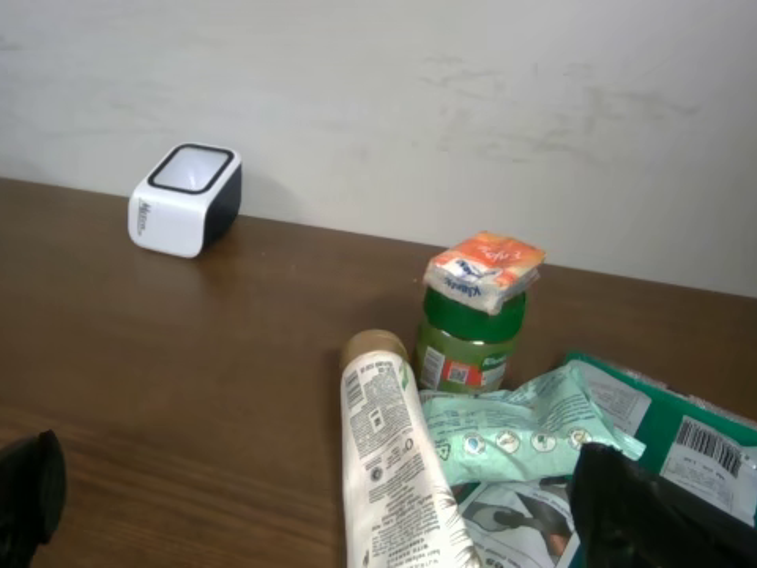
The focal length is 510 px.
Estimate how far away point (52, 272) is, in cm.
49.8
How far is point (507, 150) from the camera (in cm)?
55.5
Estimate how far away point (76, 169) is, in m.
0.687
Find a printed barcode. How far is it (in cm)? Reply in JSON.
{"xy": [697, 439], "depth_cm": 33.0}
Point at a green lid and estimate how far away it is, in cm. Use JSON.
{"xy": [470, 324], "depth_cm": 32.8}
